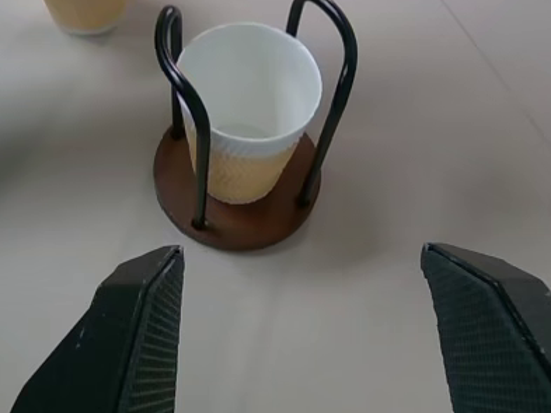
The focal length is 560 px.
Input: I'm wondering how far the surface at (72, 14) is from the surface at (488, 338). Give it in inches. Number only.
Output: 13.8
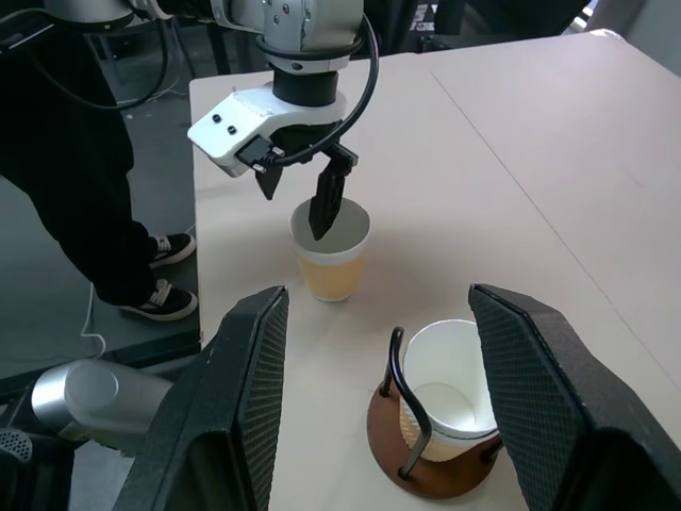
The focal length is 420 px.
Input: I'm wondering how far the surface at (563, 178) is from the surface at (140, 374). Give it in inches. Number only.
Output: 21.8
